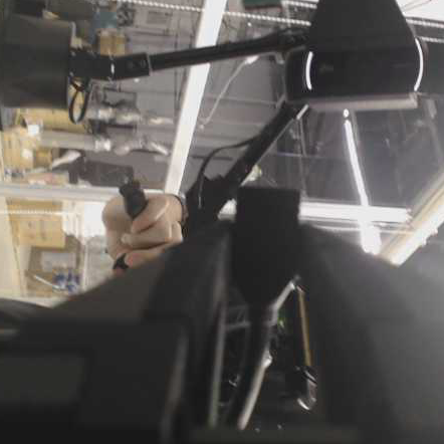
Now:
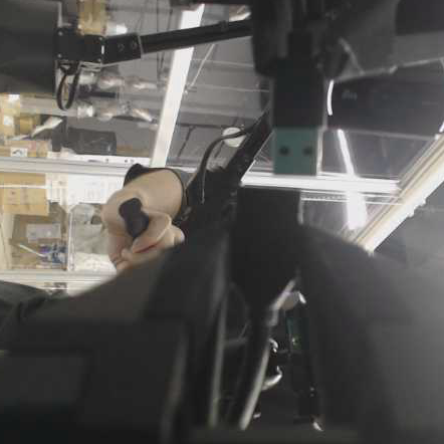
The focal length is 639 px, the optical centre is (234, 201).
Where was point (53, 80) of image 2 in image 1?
[66, 96]
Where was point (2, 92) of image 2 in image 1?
[17, 107]
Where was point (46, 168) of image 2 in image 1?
[62, 194]
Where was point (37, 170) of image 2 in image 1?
[53, 196]
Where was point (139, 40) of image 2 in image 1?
[147, 59]
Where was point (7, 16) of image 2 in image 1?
[23, 34]
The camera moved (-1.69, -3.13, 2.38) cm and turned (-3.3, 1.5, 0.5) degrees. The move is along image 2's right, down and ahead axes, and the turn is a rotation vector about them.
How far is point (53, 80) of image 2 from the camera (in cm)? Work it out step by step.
Same point in image 1: (66, 96)
Lens distortion: small
Corrected for the turn = (66, 96) rotated by (3.3, -1.5, -0.5) degrees = (45, 58)
Shift in y = 58 - 80 = -22 px
Pixels from centre = 58 - 201 = -143 px
Depth = (focal length · move down - pixels from centre · move ahead) / shift = (639 · (-3.13) - (-143) · 2.38) / (-22) = (-2000.07 - (-340.34)) / (-22) = -1659.73 / (-22) = 75.4 cm
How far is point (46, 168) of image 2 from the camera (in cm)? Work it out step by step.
Same point in image 1: (62, 194)
Lens distortion: small
Corrected for the turn = (62, 194) rotated by (3.3, -1.5, -0.5) degrees = (43, 159)
Shift in y = 159 - 168 = -9 px, too small to triangulate
Depth by eye ≈ 268.9 cm
